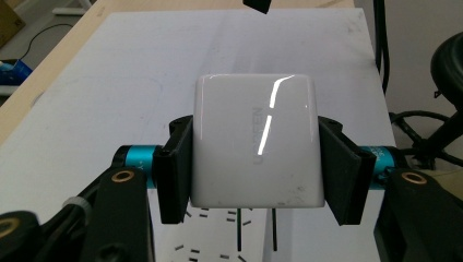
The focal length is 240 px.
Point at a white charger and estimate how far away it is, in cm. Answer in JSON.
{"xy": [257, 143], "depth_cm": 7.5}
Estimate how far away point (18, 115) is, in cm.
38.0
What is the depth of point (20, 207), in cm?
27.1
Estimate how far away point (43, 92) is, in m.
0.41
